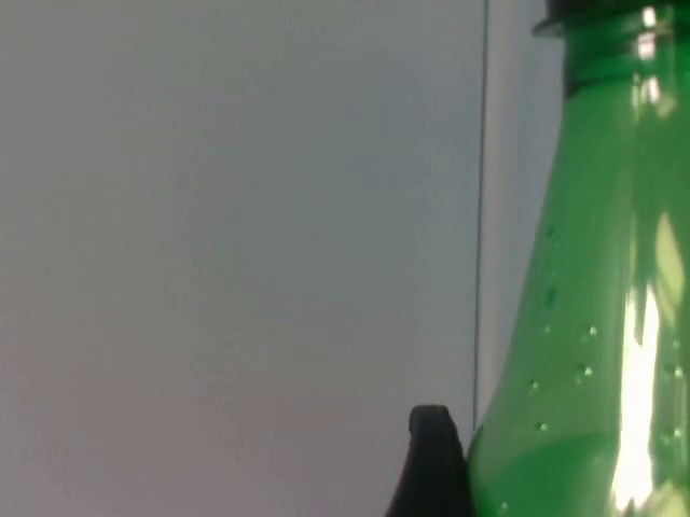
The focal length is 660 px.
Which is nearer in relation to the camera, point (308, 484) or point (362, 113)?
point (362, 113)

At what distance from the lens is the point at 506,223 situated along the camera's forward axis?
0.322 meters

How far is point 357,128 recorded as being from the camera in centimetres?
25.9

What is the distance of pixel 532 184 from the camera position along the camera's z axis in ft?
1.064

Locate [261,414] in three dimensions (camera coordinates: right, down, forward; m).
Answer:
(-0.036, 0.059, 0.272)

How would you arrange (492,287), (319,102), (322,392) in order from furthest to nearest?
1. (492,287)
2. (322,392)
3. (319,102)

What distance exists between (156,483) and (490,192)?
19.1 centimetres

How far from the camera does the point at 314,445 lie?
0.293m

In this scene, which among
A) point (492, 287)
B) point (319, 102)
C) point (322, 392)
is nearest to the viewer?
point (319, 102)

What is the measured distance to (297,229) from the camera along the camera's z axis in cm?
25.7

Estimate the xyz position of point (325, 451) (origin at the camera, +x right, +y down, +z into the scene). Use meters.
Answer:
(-0.011, 0.082, 0.298)

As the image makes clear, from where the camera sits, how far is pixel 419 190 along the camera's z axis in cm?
28.6

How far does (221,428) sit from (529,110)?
0.197 meters

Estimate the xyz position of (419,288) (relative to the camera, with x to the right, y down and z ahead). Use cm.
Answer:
(3.2, 0.8, 30.3)

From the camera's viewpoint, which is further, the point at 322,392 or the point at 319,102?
the point at 322,392

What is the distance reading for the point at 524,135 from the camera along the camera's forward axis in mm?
311

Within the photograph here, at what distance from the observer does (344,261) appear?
0.900 feet

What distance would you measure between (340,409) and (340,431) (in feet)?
0.036

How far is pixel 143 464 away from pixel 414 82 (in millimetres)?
183

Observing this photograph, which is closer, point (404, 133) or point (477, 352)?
point (404, 133)

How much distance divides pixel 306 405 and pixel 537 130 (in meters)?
0.167

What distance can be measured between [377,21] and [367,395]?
161 mm

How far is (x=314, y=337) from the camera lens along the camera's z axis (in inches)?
10.88
